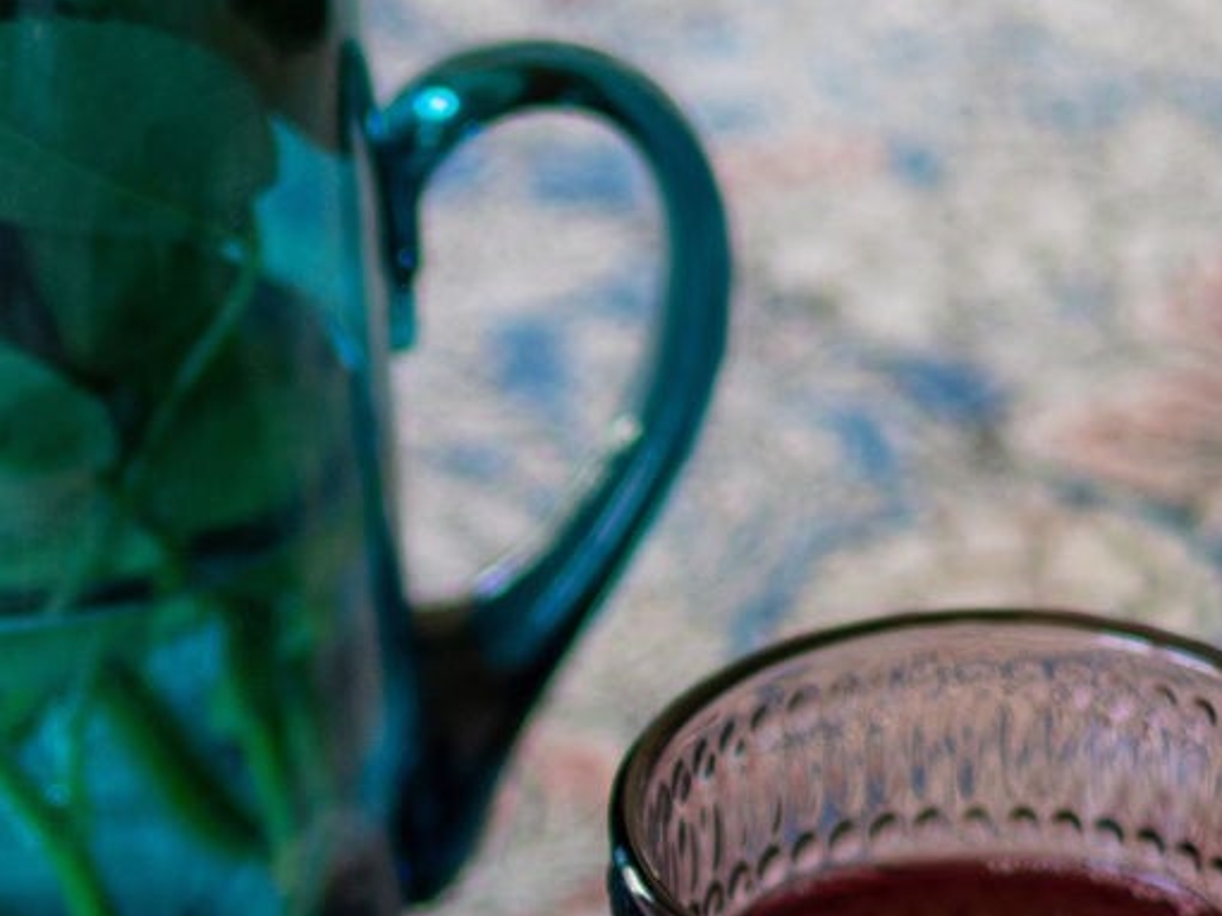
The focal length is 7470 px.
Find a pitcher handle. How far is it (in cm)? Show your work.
Pixel: (637, 465)
Edges: (445, 883), (589, 53)
Apparent size = √((589 - 445)² + (883 - 53)²) = 842 px
Real size ≈ 10.8 cm
Depth = focal length · real size / apparent size = 7470 · 10.8 / 842 = 95.8 cm
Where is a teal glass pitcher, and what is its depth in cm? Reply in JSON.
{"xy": [17, 541], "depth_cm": 89.5}
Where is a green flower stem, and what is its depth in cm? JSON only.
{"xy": [68, 888], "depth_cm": 93.2}
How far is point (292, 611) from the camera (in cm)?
92.4
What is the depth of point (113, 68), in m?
0.864
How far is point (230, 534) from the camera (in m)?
0.909
